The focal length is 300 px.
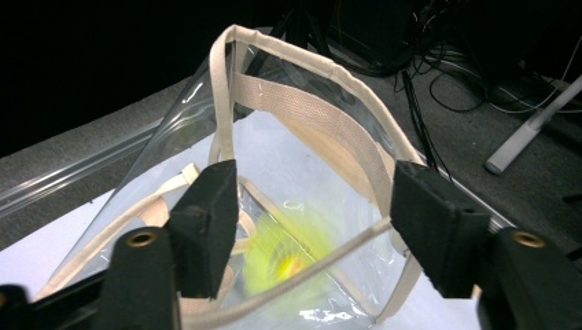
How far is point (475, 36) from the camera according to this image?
1.431 meters

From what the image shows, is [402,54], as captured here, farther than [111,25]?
Yes

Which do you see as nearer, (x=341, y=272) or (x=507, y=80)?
(x=341, y=272)

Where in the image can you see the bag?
(302,65)

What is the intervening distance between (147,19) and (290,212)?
0.838 meters

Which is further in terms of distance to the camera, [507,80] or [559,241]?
[507,80]

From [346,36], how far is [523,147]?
3.231ft

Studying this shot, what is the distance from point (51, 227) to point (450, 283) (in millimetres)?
379

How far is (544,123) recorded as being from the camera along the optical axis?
4.192 ft

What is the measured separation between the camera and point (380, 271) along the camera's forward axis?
1.002 ft

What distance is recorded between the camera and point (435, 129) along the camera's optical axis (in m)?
1.329

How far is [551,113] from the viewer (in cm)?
124.0

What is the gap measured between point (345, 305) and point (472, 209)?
0.824ft

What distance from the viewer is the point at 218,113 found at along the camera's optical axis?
0.223 m

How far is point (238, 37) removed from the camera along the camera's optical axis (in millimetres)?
213

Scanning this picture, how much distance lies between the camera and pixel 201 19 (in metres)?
0.983

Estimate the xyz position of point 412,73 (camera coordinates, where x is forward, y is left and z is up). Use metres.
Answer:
(1.544, -0.633, 0.472)

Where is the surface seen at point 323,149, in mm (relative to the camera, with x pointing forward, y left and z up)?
(395, -43, 20)
